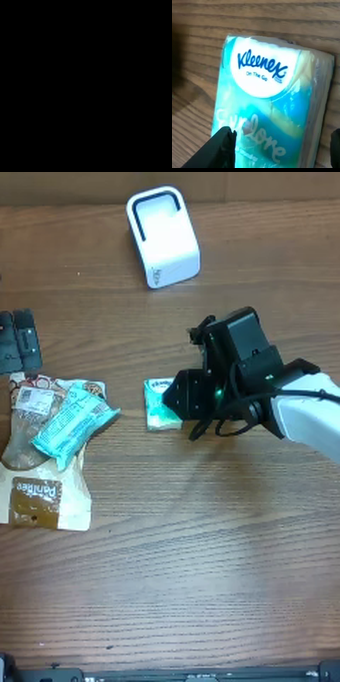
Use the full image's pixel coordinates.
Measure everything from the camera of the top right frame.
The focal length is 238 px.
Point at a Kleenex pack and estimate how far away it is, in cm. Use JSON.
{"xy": [271, 98], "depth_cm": 10.4}
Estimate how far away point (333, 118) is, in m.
0.118
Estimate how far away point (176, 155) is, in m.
0.179
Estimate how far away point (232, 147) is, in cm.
9.1
